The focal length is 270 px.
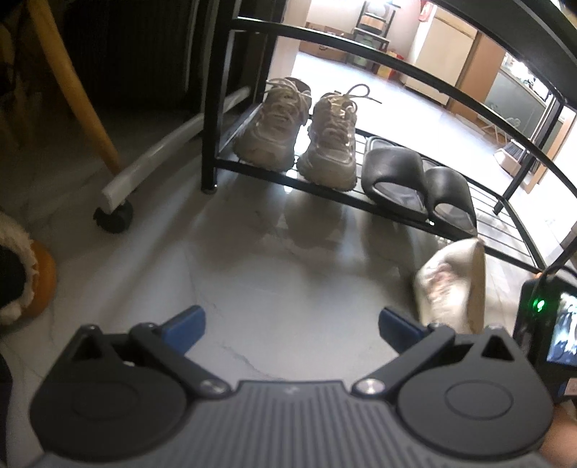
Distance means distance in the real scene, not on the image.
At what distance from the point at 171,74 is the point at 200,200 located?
10.88 inches

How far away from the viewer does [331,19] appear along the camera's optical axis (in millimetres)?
1918

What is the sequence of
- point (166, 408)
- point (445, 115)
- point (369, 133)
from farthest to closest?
1. point (445, 115)
2. point (369, 133)
3. point (166, 408)

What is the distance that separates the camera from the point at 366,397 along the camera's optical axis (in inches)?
2.17

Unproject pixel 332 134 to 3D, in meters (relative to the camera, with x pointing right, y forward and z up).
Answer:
(0.061, 0.356, 0.158)

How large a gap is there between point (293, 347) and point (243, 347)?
0.05 meters

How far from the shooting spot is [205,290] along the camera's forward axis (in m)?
0.26

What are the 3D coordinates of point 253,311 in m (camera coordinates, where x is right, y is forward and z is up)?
(-0.035, 0.254, -0.066)

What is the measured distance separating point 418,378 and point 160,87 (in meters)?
0.56

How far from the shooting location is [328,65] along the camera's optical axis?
67.35 inches

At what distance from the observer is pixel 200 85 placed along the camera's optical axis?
0.40m

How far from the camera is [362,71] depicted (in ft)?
6.58

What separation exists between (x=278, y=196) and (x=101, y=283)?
0.27m

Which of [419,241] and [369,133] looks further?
[369,133]

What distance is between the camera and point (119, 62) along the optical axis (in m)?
0.36

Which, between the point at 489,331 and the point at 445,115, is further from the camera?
the point at 445,115

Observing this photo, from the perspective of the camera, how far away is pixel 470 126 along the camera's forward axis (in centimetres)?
173.7
